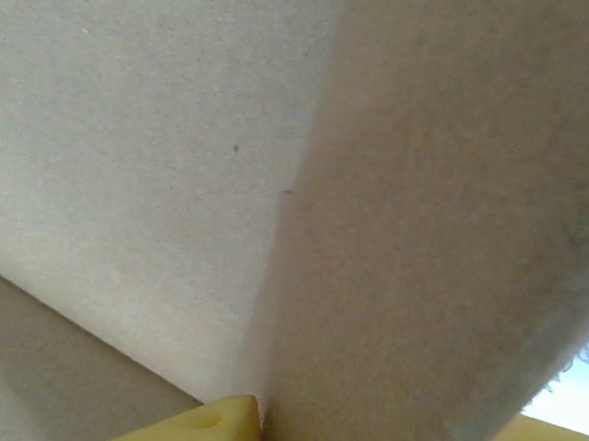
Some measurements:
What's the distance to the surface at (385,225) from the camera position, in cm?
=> 7.4 centimeters
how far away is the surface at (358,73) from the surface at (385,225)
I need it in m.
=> 0.027 meters
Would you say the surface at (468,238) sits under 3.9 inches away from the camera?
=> yes
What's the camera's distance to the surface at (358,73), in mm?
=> 82 millimeters
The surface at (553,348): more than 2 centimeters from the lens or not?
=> yes
